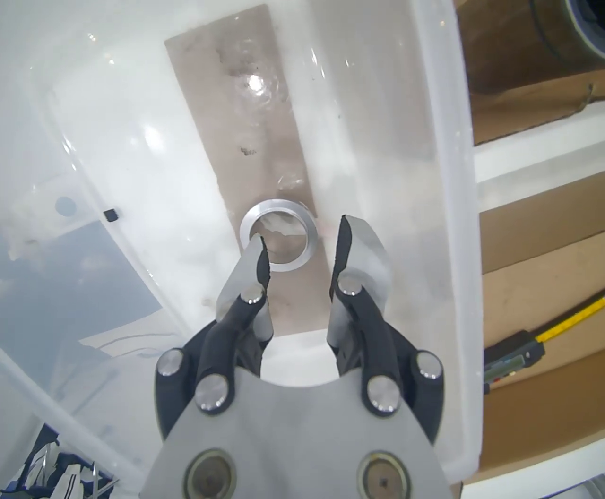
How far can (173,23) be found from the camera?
0.367 feet

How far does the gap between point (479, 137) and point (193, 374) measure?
124 mm

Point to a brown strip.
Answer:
(246, 109)

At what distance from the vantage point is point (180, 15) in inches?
4.34

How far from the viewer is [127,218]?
15.6cm

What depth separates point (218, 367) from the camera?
6.3 cm

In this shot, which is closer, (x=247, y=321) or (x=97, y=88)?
(x=247, y=321)

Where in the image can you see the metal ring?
(278, 204)

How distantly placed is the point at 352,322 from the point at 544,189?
17.1 centimetres

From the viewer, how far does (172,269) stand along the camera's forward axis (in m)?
0.172

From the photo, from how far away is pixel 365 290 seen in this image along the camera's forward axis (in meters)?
0.087

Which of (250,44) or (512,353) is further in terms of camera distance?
(512,353)

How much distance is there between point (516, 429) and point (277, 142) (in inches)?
12.55

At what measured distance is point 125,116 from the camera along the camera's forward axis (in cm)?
13.0

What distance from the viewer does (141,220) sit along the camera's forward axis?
157 millimetres

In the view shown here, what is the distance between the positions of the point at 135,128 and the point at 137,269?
10.3 centimetres

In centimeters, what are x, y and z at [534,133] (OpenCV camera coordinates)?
(14.5, -6.6, 12.9)

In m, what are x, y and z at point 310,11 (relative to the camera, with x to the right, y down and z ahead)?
(0.005, -0.117, 0.108)

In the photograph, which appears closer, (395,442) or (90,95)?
(395,442)
